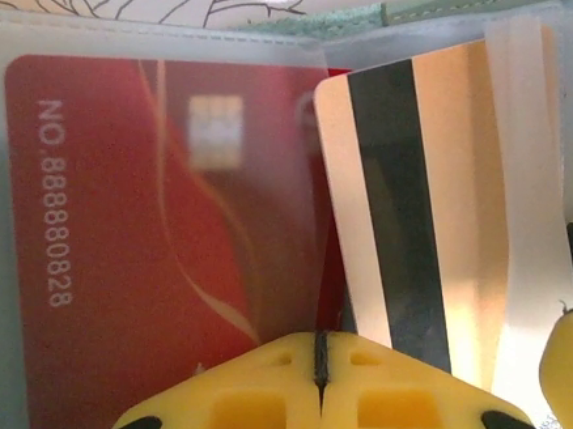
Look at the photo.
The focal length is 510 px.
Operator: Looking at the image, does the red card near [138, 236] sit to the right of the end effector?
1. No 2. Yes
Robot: 1
